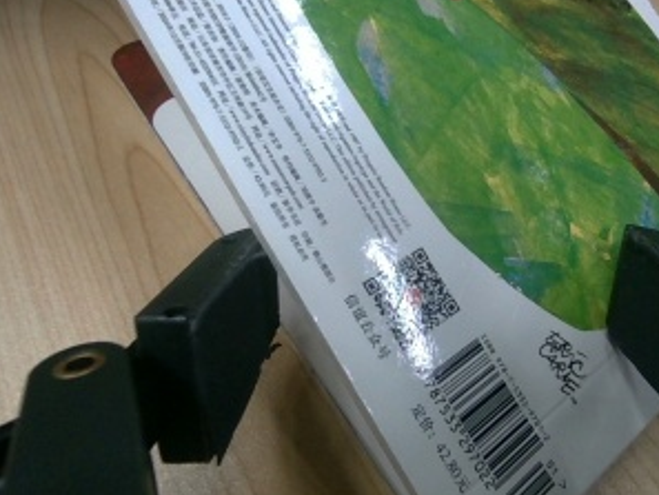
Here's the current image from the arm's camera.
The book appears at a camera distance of 10cm.
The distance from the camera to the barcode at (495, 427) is 9cm.
